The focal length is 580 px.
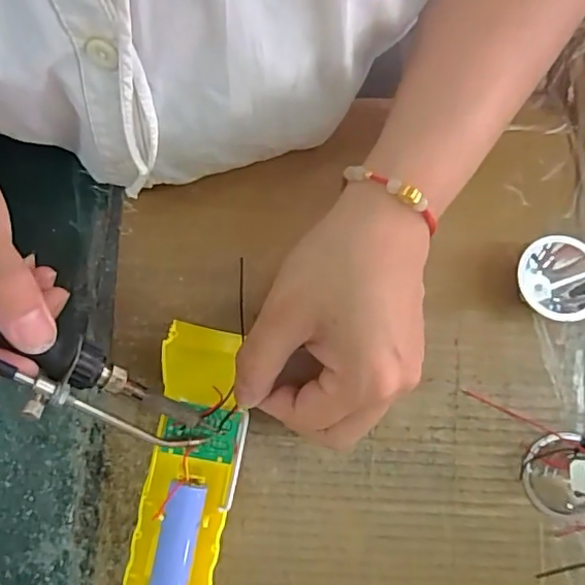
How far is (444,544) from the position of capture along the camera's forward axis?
1.007 feet

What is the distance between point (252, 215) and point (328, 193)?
0.044 metres

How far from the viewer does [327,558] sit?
0.296 m

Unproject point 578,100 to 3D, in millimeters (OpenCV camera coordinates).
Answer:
(156, -107, 349)

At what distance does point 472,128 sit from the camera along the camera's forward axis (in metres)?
0.249

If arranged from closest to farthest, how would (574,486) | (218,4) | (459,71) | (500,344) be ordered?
(218,4) < (459,71) < (574,486) < (500,344)

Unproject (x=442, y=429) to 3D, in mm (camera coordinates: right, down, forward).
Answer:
(77, 73, 316)

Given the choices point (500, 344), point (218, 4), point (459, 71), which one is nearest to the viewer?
point (218, 4)

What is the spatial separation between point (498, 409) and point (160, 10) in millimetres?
253

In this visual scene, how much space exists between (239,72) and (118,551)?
0.758ft

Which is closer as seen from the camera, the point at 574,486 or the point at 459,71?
the point at 459,71

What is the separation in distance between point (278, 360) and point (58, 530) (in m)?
0.149

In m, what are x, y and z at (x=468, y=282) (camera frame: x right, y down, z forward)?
(0.095, -0.005, 0.335)

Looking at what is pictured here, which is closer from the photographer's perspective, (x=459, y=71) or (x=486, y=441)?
(x=459, y=71)

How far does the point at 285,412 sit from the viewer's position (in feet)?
0.850

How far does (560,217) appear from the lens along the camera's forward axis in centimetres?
34.5

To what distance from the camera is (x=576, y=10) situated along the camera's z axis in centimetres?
27.1

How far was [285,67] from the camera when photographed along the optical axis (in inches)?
9.51

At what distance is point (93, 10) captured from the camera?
19.5 centimetres

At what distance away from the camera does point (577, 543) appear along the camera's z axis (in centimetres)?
31.4

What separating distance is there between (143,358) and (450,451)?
0.169 meters

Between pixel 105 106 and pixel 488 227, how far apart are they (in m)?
0.219
